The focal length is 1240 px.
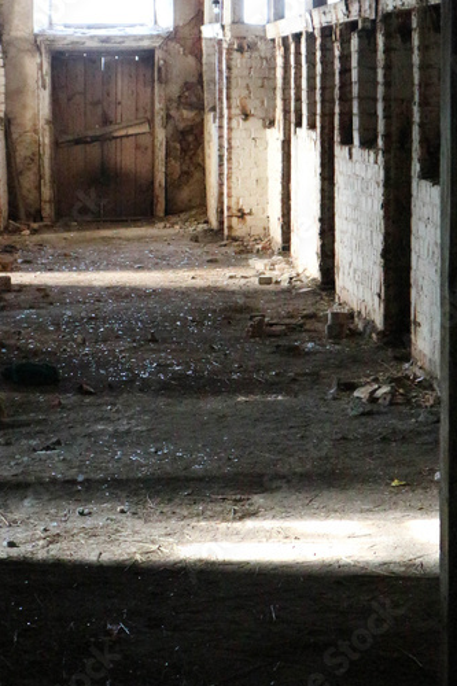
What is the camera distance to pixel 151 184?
21.0m

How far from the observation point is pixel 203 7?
65.4 feet

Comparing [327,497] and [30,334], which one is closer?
[327,497]

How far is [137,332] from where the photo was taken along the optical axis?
461 inches

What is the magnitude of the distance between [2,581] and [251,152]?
12890 millimetres

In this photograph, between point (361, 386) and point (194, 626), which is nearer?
point (194, 626)

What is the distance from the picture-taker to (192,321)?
1225 cm

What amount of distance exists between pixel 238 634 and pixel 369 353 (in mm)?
5854

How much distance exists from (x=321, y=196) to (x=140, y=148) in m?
7.83

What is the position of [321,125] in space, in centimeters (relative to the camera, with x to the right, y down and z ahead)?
(102, -238, 1351)

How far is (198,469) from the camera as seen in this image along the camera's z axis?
7526 mm

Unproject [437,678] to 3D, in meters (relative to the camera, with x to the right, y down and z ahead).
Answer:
(0.75, 1.21, 4.62)

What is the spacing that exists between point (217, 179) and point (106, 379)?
9.35m

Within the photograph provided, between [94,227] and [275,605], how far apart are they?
15.2 meters

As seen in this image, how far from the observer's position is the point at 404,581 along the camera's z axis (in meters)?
5.70

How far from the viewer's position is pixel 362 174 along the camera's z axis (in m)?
11.8

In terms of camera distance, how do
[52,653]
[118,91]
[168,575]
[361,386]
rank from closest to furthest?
1. [52,653]
2. [168,575]
3. [361,386]
4. [118,91]

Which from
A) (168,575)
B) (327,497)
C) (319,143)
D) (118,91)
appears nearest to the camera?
(168,575)

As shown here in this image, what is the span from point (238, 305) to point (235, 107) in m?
5.49

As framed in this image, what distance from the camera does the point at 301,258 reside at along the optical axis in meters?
15.5

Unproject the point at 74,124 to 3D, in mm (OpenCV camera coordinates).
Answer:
(-2591, -3696, 20600)

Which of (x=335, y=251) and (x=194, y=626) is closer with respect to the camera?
(x=194, y=626)

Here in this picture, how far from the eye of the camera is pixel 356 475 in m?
7.44
